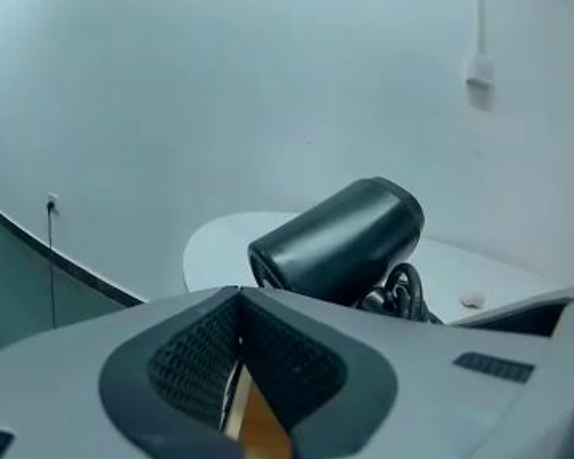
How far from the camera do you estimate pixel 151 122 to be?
2.549 ft

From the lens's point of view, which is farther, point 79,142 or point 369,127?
point 79,142

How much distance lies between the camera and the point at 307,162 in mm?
790

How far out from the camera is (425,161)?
29.96 inches

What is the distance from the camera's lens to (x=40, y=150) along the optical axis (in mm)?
863

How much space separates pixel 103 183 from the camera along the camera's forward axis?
2.917 ft

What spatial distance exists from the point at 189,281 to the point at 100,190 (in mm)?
933

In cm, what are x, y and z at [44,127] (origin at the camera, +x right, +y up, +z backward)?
(-129.1, 47.9, -81.7)

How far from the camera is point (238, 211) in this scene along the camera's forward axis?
0.87 m

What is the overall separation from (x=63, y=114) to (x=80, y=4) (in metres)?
0.60

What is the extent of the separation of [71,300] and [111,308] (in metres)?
0.23

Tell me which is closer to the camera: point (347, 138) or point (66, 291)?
point (347, 138)

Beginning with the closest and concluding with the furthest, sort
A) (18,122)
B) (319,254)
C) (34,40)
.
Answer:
(319,254)
(34,40)
(18,122)

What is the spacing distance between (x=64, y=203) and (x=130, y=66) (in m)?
0.82

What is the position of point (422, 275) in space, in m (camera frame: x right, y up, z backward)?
(0.317, -0.115, -0.566)

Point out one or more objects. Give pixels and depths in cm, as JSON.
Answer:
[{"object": "plain white wall", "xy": [289, 34], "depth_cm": 64.1}]

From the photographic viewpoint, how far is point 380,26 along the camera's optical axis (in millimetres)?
615

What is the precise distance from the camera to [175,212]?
0.90 metres
